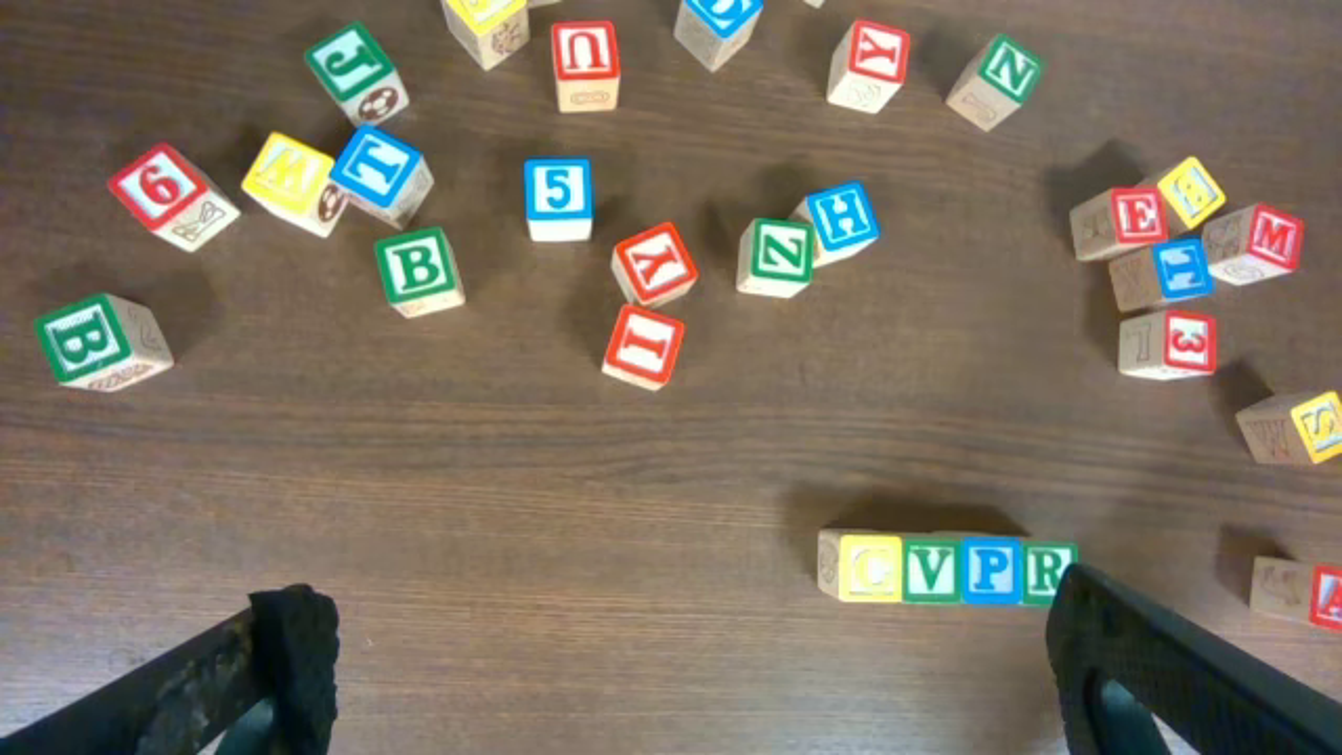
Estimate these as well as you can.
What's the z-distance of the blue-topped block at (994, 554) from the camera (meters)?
about 0.323 meters
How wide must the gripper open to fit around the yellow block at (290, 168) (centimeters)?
about 3.0 centimeters
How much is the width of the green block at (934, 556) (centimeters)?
about 2.7 centimeters
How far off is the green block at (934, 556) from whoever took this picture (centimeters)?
about 31.9 centimeters
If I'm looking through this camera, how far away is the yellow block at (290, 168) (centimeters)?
about 30.0 centimeters
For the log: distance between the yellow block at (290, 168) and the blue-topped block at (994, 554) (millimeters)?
about 369 millimeters
